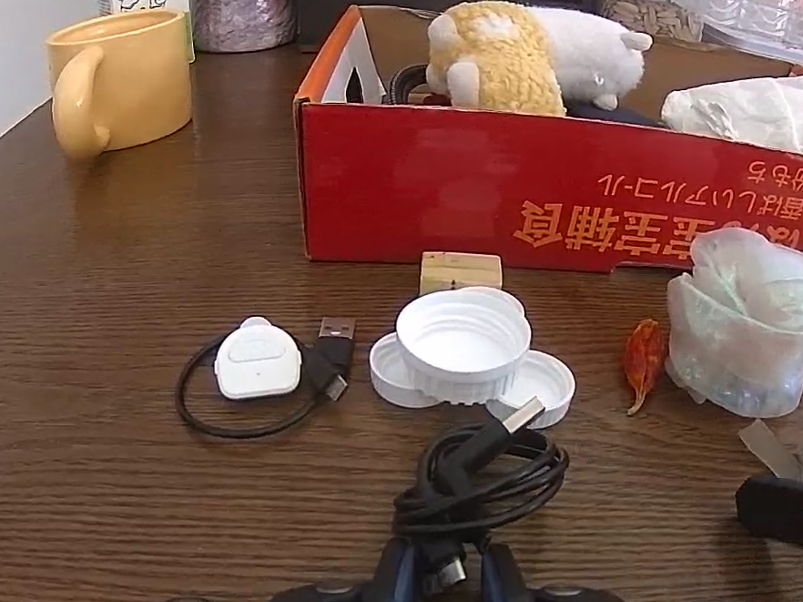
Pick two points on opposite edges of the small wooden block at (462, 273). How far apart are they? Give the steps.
Real size ≈ 3.1 cm
Opposite edges: (421, 273), (502, 273)
Size in the image = 502 − 421 = 81 px
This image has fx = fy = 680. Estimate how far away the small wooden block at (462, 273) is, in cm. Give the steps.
Depth = focal length × real size ÷ size in the image = 680 × 3.1 ÷ 81 = 26.0 cm
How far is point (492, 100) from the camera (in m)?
0.280
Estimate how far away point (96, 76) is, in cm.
33.2
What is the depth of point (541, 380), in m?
0.217
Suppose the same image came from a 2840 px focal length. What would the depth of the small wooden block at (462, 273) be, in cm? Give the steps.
Depth = focal length × real size ÷ size in the image = 2840 × 3.1 ÷ 81 = 108.7 cm
